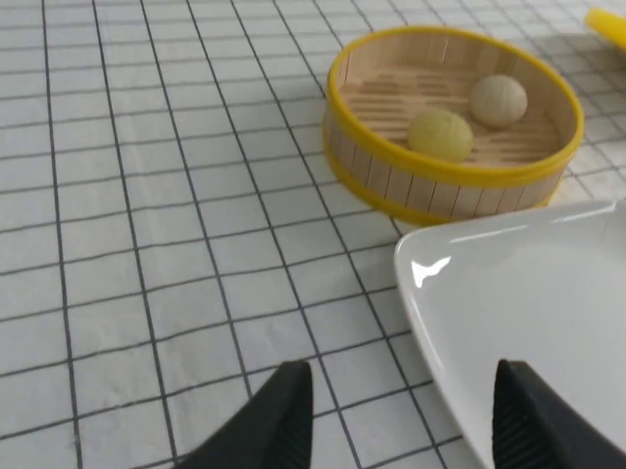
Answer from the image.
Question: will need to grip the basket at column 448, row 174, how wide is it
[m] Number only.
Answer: 0.223

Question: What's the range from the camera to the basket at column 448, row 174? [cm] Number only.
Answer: 44.8

